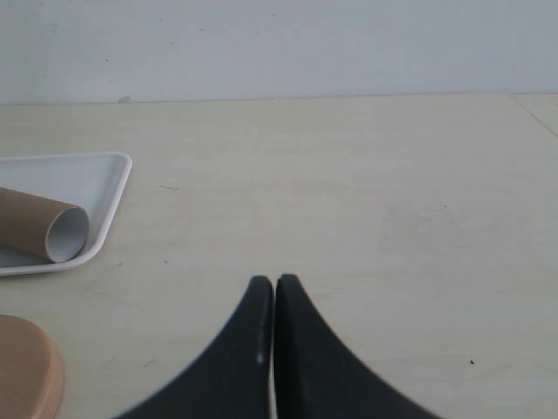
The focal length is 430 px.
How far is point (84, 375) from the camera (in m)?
0.294
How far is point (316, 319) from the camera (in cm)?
9.2
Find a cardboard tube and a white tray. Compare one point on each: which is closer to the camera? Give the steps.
Cardboard tube: at (45, 227), depth ≈ 35.6 cm
White tray: at (90, 181), depth ≈ 48.5 cm
Compare the depths: 35.6 < 48.5
Closer to the camera: cardboard tube
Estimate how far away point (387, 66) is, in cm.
64.1
